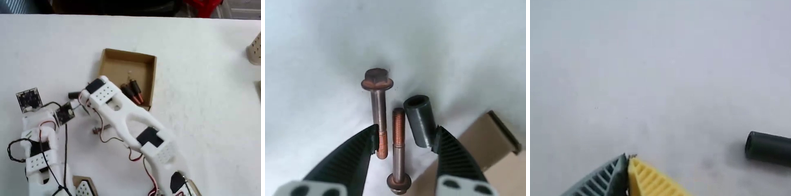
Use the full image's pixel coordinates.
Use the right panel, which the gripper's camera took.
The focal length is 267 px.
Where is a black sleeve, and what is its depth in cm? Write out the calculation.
Pixel: (778, 148)
Edge pixels: (776, 163), (781, 137)
Span in pixels = √((781 - 776)² + (163 - 137)²) = 26 px
True span ≈ 1.7 cm
Distance from the camera = focal length × true span / span in pixels = 267 × 1.7 / 26 = 17.5 cm
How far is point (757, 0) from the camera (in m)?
0.257
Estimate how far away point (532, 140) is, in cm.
18.9
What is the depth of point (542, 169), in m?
0.178
